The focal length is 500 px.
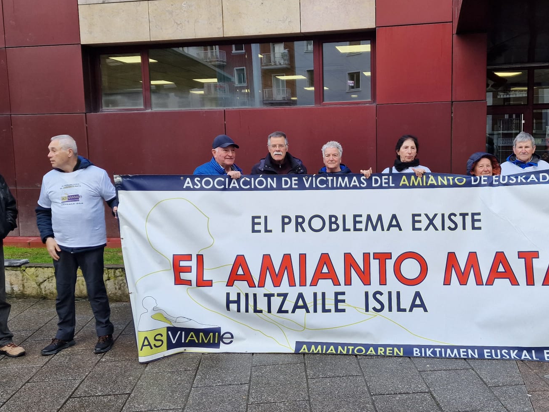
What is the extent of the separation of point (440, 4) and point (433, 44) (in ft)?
1.90

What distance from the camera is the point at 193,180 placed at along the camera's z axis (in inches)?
173

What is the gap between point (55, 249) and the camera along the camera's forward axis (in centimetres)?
466

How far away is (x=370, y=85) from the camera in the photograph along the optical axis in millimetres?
7896

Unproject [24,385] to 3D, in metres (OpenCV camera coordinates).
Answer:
(-1.93, 1.40, 4.12)

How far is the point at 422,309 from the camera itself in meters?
3.97

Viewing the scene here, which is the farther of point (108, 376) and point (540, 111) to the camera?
point (540, 111)

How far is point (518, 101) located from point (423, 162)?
129 inches

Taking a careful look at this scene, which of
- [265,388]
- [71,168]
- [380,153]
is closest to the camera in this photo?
[265,388]

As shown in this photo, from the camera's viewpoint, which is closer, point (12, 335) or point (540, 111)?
point (12, 335)

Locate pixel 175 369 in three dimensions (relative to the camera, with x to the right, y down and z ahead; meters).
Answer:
(-0.80, 1.33, 4.17)

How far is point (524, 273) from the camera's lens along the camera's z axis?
378 centimetres

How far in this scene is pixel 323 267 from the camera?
4179 mm

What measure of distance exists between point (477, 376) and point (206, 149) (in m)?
5.96

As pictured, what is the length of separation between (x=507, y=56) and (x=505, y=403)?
715 centimetres

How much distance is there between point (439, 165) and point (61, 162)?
519 cm

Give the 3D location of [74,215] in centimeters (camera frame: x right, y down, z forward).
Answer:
(-174, 8, 460)

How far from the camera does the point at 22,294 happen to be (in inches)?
254

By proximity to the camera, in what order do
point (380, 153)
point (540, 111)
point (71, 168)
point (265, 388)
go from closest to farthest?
1. point (265, 388)
2. point (71, 168)
3. point (380, 153)
4. point (540, 111)

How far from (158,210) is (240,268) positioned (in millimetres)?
860

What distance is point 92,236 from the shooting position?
4668 millimetres

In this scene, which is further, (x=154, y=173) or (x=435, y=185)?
(x=154, y=173)

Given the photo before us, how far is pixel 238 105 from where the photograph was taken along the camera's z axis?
8.61 meters
